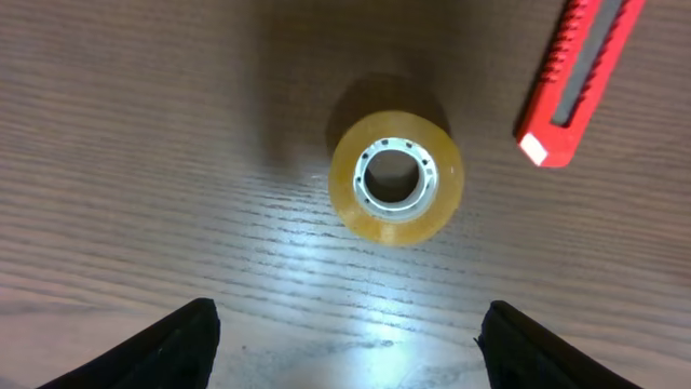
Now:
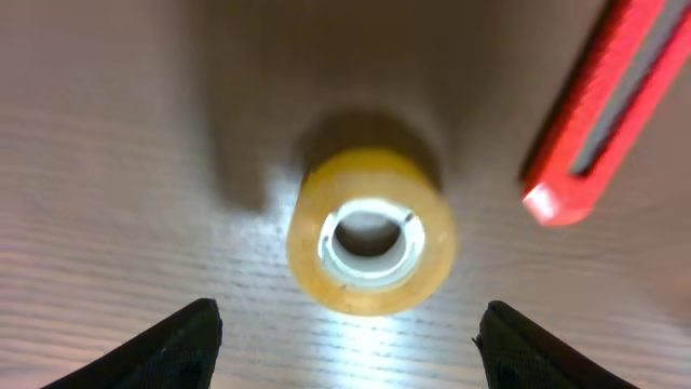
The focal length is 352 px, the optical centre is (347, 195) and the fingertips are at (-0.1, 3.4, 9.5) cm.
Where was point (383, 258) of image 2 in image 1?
[405, 200]
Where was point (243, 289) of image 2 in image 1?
[288, 229]
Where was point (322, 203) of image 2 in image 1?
[356, 144]
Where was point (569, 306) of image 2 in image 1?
[568, 251]
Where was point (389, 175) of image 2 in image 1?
[408, 120]
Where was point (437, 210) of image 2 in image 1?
[447, 146]
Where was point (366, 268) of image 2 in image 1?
[391, 206]
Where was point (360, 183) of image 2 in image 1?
[385, 124]
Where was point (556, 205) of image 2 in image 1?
[545, 150]
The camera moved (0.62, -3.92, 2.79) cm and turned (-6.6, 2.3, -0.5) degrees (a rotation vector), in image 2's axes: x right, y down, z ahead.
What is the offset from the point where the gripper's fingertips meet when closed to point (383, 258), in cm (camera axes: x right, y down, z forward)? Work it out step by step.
Same point in image 1: (405, 200)
Lens distortion: small
Without the rotation = (405, 200) rotated by (6.6, -2.3, 0.5) degrees = (391, 160)
Shift in y = 160 - 258 = -98 px
Pixels from centre = 160 - 195 = -35 px
Depth = (focal length * move down - pixels from centre * move ahead) / shift = (352 * (-3.92) - (-35) * 2.79) / (-98) = (-1379.84 - (-97.65)) / (-98) = -1282.19 / (-98) = 13.1 cm
Right of the camera = (x - centre x) * depth / focal length = (383 - 347) * 13.1 / 352 = 1.3 cm
Down from the camera = (y - centre y) * depth / focal length = (258 - 195) * 13.1 / 352 = 2.3 cm
Offset = (right, down, depth) - fingertips = (1.3, 2.3, 13.1) - (-0.1, 3.4, 9.5) = (1.4, -1.1, 3.6) cm
Between the fingers? no
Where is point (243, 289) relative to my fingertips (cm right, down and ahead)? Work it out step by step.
Same point in image 1: (288, 229)
Lens distortion: small
Without the rotation = (288, 229) rotated by (6.6, -2.3, 0.5) degrees = (274, 188)
Shift in y = 188 - 289 = -101 px
Pixels from centre = 188 - 195 = -7 px
Depth = (focal length * move down - pixels from centre * move ahead) / shift = (352 * (-3.92) - (-7) * 2.79) / (-101) = (-1379.84 - (-19.53)) / (-101) = -1360.31 / (-101) = 13.5 cm
Right of the camera = (x - centre x) * depth / focal length = (243 - 347) * 13.5 / 352 = -4.0 cm
Down from the camera = (y - centre y) * depth / focal length = (289 - 195) * 13.5 / 352 = 3.6 cm
Offset = (right, down, depth) - fingertips = (-4.0, 3.6, 13.5) - (-0.1, 3.4, 9.5) = (-3.9, 0.2, 4.0) cm
Between the fingers? no
